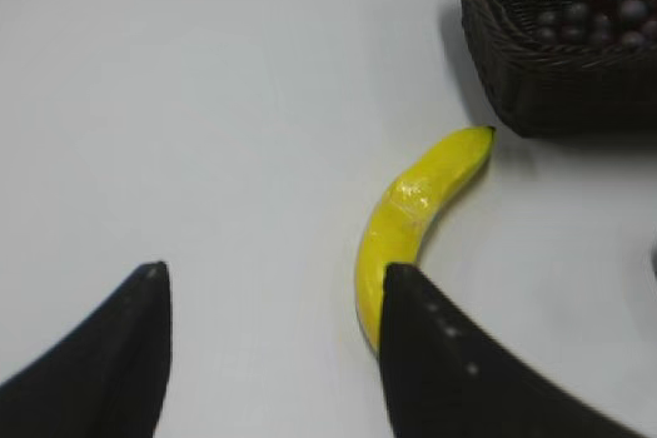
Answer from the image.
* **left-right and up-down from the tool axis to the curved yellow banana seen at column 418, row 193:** right: 8.9 cm, then down: 8.6 cm
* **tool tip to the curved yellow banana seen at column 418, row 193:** 26.8 cm
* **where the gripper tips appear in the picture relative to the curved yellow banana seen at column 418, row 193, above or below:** below
